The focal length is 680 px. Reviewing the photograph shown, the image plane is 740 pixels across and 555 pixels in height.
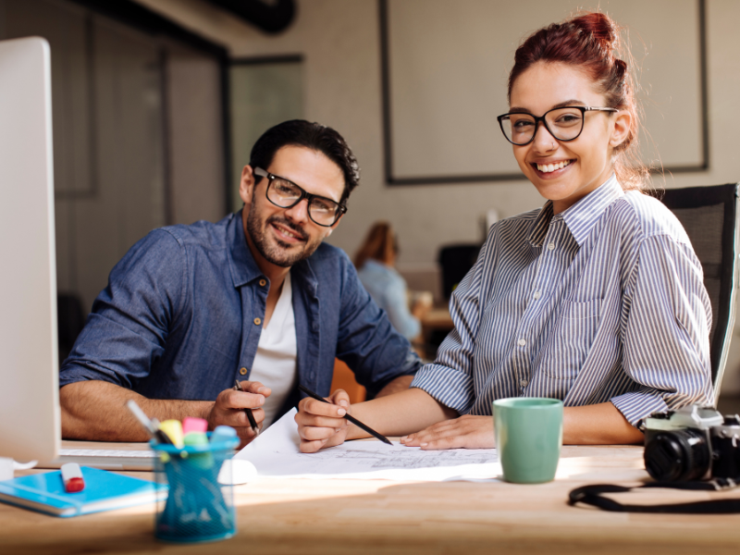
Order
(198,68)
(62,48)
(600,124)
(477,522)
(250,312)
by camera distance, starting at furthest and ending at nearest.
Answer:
(198,68), (62,48), (250,312), (600,124), (477,522)

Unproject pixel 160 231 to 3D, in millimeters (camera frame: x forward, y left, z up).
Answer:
(1522, 466, 102)

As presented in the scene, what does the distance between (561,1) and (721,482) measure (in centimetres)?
532

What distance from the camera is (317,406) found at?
1.06m

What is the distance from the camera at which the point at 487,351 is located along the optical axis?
1275mm

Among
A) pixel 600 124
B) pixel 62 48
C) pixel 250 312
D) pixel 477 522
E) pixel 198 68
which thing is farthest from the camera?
pixel 198 68

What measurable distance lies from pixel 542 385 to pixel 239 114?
5525 mm

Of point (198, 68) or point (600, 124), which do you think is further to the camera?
point (198, 68)

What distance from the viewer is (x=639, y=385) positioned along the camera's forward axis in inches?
44.0

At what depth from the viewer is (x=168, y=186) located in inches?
222

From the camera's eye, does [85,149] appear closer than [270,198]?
No

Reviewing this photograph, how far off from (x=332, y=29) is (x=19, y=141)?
5.74m

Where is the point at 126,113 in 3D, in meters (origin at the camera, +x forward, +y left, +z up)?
(4.73, 1.69, 1.14)

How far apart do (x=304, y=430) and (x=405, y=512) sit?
1.14 feet

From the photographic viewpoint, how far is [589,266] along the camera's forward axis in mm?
1169

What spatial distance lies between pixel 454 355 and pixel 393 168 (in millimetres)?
4789

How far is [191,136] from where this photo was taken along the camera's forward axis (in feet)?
19.6

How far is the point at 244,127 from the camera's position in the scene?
20.4ft

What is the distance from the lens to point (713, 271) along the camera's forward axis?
4.55ft

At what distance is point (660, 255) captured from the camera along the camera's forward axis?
1075 mm

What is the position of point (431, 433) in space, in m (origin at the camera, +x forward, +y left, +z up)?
(1.07, -0.10, -0.24)

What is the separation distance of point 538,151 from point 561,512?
2.24 feet

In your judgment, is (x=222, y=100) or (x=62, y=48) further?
(x=222, y=100)
